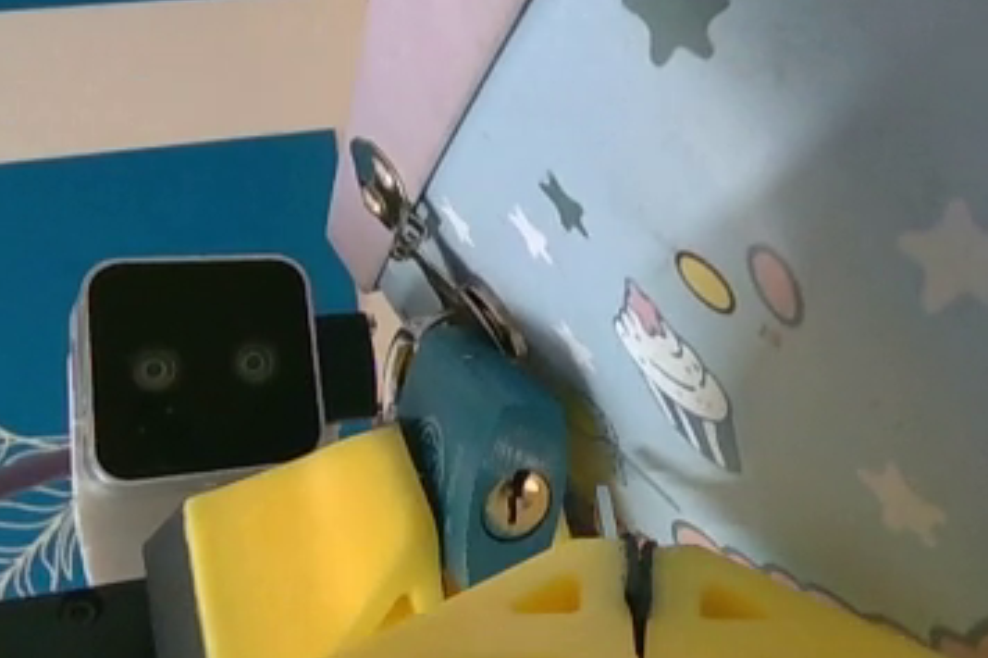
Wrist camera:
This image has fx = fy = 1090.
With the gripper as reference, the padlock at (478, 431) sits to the left.
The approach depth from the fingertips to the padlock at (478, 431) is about 1.0 inches.
